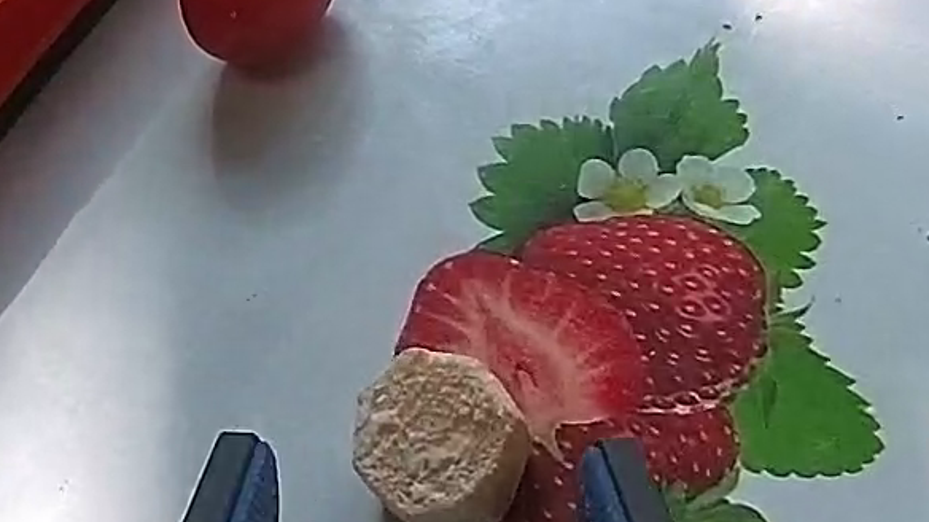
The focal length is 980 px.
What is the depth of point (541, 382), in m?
0.15
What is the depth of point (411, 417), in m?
0.13
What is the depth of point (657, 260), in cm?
15.3
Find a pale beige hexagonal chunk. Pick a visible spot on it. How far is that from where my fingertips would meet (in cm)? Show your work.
Where the fingertips would meet: pixel (424, 479), depth: about 12.9 cm
Pale beige hexagonal chunk: pixel (436, 444), depth: about 12.6 cm
Ahead = object depth - fingertip depth = 12.6 - 12.9 = -0.3 cm
Right of the fingertips: about 0.1 cm
Down from the fingertips: about -0.6 cm
Distance = sqrt(ahead^2 + right^2 + down^2) = sqrt((-0.3)^2 + 0.1^2 + (-0.6)^2) = 0.7 cm
